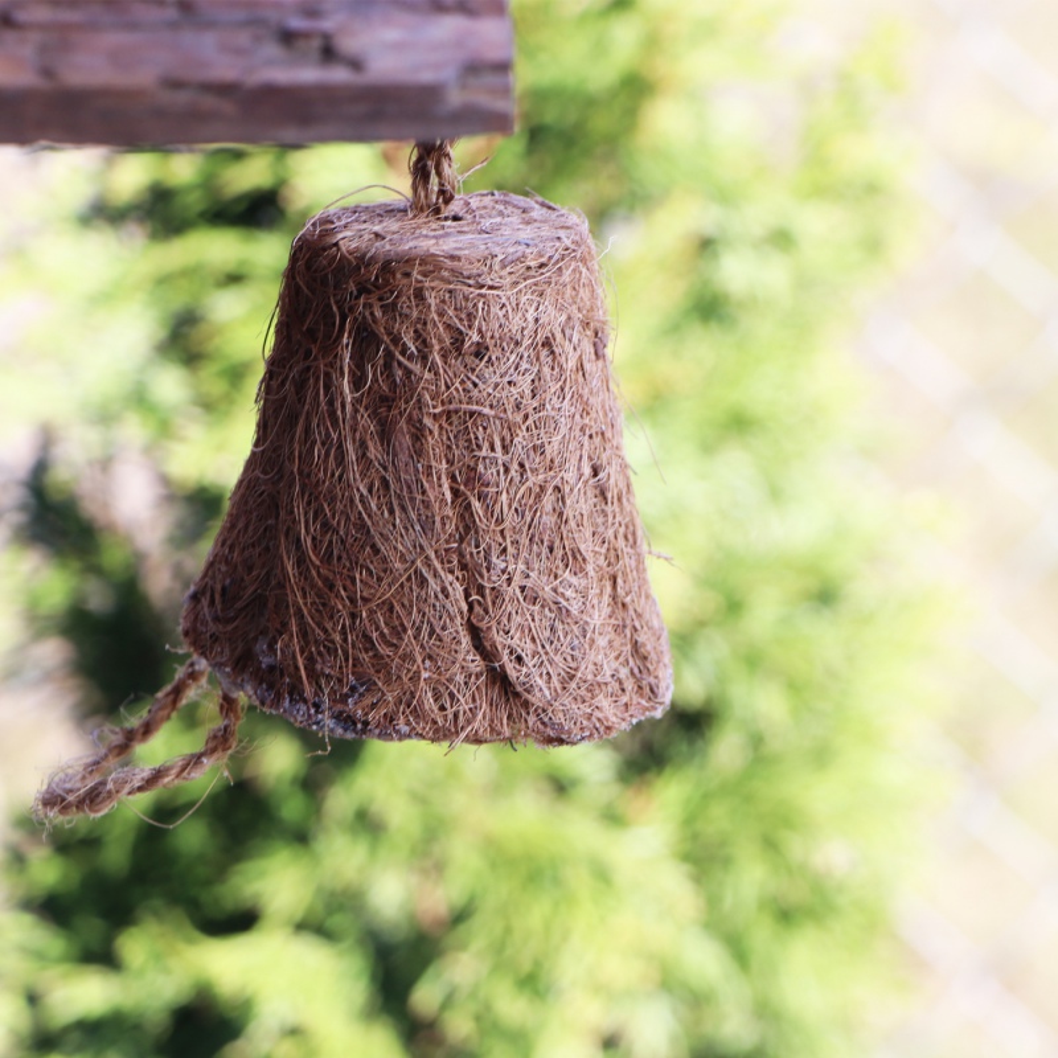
[request] Before I do anything, I need to know how wide the twine loop seen at (433, 177) is. Answer in cm.
[reply] 0.8 centimetres.
[request] Width across the twine hanging cord seen at (128, 782), please. Answer in cm.
[reply] 1.2 centimetres.
[request] What's the distance to the twine loop seen at (433, 177) from the camera position in cm?
[reply] 28.3 centimetres.
